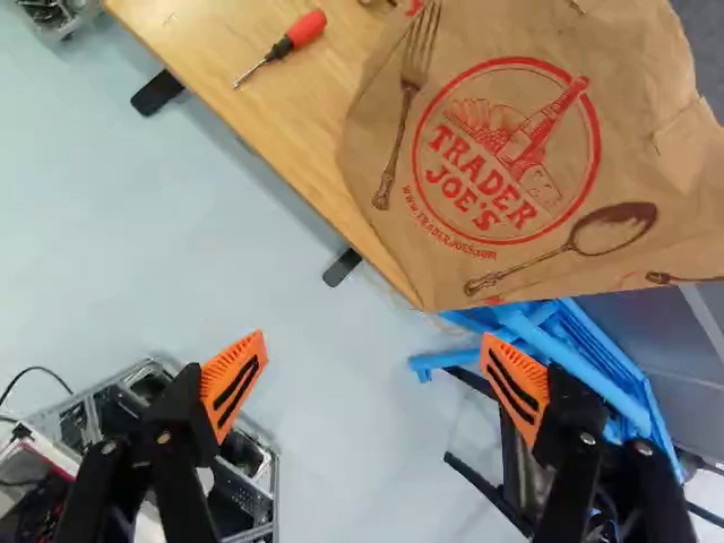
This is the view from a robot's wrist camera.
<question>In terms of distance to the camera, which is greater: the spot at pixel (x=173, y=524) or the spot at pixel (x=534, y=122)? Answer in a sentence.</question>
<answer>It would be the spot at pixel (x=534, y=122).</answer>
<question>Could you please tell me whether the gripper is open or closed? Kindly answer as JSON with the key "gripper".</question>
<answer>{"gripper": "open"}</answer>
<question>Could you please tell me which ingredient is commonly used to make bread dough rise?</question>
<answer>Yeast</answer>
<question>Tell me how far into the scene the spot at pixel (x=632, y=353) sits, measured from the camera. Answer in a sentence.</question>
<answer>The spot at pixel (x=632, y=353) sits about 1.177 m away.</answer>
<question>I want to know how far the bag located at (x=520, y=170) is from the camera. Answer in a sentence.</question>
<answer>The bag located at (x=520, y=170) sits about 0.265 m away.</answer>
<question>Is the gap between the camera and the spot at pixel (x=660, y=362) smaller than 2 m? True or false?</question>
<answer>true</answer>
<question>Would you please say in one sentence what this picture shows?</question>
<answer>A gripper with orange fingers is seen from above near a wooden surface that holds a brown paper bag and a screwdriver.</answer>
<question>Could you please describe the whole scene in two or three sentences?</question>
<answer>The view looks down past two orange gripper fingers toward a pale floor and a wooden surface. On the wood lie a brown paper bag with printed cutlery and a small screwdriver with a red and black handle. Bright blue bars stand at the right, and metal equipment with exposed parts sits at the lower left.</answer>
